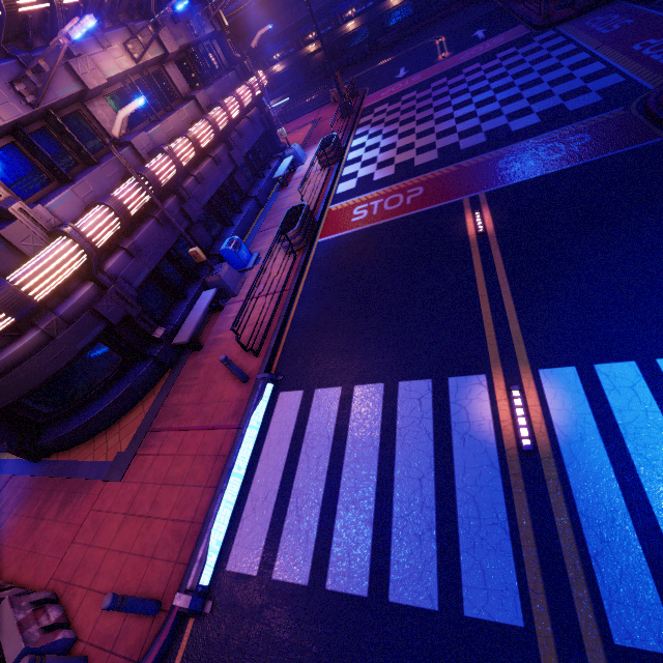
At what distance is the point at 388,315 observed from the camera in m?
8.75

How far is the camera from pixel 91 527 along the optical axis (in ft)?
26.0

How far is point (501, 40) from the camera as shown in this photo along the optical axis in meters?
20.3

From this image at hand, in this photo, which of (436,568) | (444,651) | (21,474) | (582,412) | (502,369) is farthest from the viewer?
(21,474)

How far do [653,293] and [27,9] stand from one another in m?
15.7

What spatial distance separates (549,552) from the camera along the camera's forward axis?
4492 mm

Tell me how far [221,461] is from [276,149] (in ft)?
63.6

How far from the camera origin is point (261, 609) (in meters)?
5.47

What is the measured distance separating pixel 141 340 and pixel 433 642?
34.6 ft

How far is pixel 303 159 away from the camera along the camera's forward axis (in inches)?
781

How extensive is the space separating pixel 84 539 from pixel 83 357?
190 inches

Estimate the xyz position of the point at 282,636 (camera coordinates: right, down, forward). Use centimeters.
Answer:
(-76, 471, 511)

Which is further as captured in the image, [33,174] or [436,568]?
[33,174]

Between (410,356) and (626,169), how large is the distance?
768cm

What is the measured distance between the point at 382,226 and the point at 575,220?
5639 mm

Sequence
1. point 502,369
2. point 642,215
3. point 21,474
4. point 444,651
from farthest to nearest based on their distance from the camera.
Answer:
point 21,474 > point 642,215 > point 502,369 > point 444,651

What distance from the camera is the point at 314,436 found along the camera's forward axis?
7246 mm

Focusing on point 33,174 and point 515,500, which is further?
point 33,174

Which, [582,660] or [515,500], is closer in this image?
[582,660]

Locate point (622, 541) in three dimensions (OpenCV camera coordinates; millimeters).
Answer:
(3749, 2707, 4277)

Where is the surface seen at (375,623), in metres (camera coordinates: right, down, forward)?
(0.63, 4.19, 4.76)

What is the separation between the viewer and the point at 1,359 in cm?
832

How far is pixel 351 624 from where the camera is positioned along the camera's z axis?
486cm
